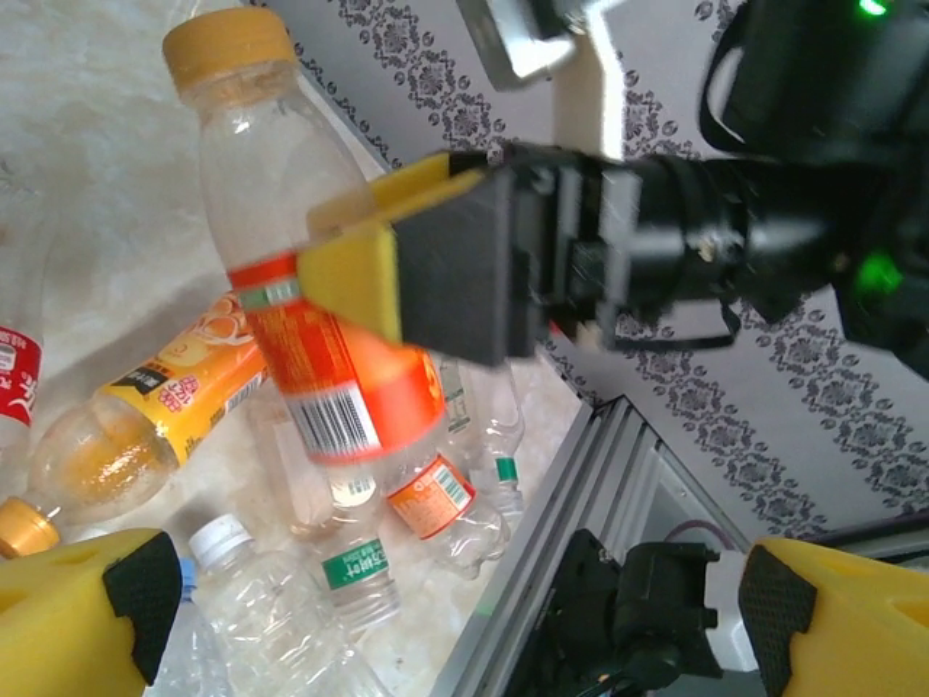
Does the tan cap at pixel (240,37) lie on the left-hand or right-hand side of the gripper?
Left
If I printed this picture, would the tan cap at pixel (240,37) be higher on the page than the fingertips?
Yes
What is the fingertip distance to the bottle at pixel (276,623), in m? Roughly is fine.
About 0.31m
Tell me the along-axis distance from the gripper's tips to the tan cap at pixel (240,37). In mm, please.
About 131mm
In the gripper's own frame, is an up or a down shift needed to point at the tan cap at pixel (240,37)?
Up
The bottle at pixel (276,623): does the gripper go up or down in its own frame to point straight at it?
Down
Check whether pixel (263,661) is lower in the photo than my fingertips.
Yes
